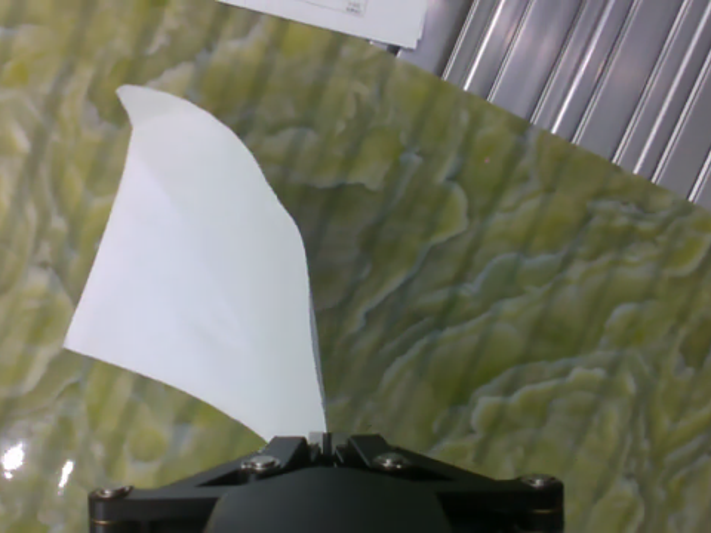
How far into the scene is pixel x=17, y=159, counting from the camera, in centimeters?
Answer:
Roughly 44.2 cm.
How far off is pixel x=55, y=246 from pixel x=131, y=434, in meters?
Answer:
Roughly 0.149 m.
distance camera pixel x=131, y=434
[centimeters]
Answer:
Roughly 49.4 cm.
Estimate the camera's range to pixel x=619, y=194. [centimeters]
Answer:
Roughly 54.3 cm.
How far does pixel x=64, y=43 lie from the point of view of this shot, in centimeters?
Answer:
Roughly 43.5 cm.
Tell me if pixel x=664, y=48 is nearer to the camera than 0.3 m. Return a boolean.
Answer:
False
